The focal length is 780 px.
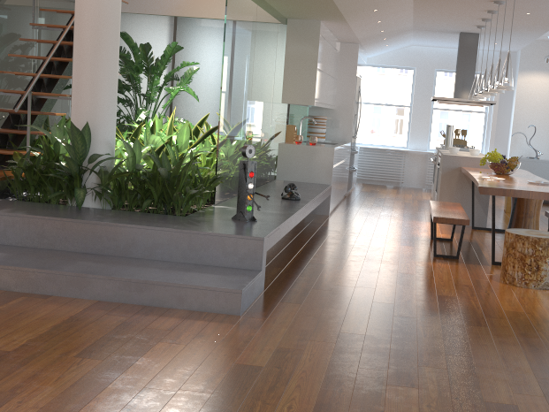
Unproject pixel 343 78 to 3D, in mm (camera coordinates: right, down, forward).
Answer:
(1028, -1898, 11646)

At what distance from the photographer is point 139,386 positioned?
3313 mm

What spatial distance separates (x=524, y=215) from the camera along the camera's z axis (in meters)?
8.95

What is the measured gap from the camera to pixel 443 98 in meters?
11.1

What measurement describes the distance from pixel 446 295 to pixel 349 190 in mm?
6725

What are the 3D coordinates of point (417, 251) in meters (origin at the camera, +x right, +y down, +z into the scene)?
(1.33, 0.42, 7.21)

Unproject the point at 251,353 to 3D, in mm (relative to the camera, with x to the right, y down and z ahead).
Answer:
(-112, 725, 3861)

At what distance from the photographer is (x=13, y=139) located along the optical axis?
6.87 m

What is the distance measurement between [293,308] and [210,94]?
5.79 metres

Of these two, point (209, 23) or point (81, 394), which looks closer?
point (81, 394)

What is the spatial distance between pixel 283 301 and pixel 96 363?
1640 millimetres

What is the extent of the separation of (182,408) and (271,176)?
620cm

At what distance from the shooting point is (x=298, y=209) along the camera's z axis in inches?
265

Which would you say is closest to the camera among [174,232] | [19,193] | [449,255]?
[174,232]

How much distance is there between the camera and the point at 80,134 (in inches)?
225

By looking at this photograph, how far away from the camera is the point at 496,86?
759 centimetres

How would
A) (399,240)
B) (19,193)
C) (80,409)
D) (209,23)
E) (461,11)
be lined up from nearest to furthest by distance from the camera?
(80,409) → (19,193) → (399,240) → (461,11) → (209,23)

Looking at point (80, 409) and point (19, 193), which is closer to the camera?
point (80, 409)

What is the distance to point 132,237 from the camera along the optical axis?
17.2 feet

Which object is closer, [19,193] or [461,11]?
[19,193]

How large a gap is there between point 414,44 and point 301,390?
36.5 feet

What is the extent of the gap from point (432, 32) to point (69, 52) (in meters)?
5.87

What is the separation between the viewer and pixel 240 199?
5779 millimetres
